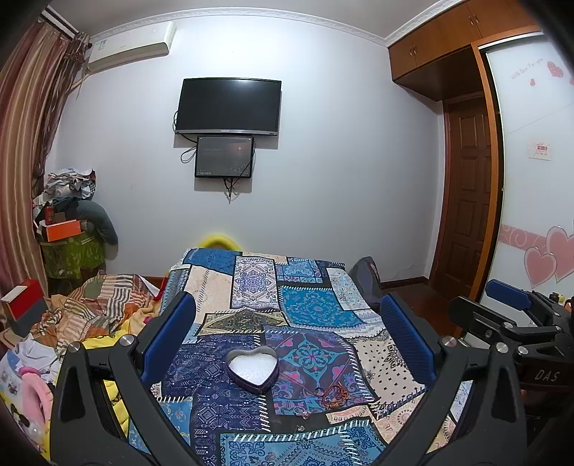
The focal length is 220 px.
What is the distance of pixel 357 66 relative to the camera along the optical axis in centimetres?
148.9

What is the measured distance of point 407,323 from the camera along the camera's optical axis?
0.080 metres

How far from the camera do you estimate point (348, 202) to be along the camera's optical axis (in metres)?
1.727

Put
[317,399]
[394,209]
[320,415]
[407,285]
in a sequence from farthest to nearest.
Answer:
[407,285], [394,209], [317,399], [320,415]

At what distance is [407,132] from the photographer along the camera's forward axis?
67.49 inches

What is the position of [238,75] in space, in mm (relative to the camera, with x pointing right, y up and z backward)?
(-379, 1176, -1338)

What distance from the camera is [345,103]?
1.547 m

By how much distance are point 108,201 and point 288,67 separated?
177.9 cm

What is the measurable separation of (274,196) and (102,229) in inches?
53.55

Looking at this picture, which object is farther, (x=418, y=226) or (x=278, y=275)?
(x=418, y=226)

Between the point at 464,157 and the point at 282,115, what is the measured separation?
1.736 metres

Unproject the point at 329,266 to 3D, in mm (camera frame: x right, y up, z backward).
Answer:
(192, -161, -995)

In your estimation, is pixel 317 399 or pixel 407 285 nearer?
pixel 317 399

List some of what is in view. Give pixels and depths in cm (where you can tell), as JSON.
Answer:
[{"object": "red-orange beaded bracelet", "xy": [334, 393]}, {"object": "open heart-shaped purple tin", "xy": [253, 369], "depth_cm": 34.9}, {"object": "wooden door", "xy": [466, 201], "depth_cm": 154.3}, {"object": "patchwork bedspread", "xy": [309, 308], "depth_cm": 74.3}, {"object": "TV", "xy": [230, 106], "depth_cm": 132.1}, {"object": "ring", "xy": [303, 413]}]

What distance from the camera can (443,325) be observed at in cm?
134.7

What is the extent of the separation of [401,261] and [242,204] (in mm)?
1607

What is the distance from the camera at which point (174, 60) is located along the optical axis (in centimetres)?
118.4

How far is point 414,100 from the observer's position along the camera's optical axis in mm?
1667
